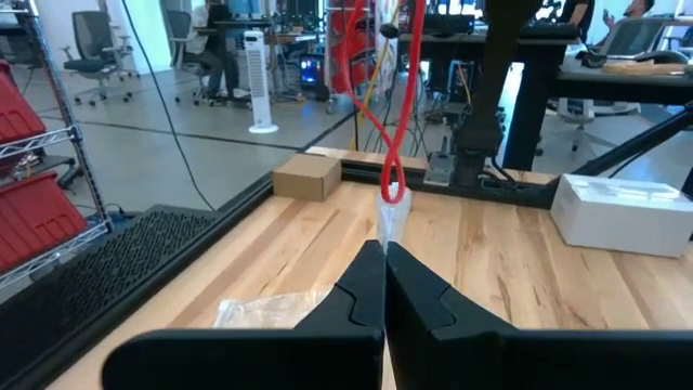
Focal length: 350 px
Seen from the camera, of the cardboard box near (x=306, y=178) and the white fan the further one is the white fan.
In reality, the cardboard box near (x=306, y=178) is 0.14 meters wide.
